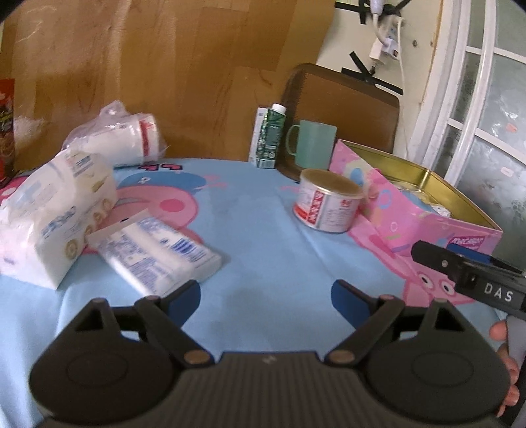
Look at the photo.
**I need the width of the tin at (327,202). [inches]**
3.0 inches.

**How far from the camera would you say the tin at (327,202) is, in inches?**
11.0 inches.

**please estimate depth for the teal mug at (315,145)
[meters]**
0.482 meters.

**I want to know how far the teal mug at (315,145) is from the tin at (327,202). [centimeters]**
24.7 centimeters.

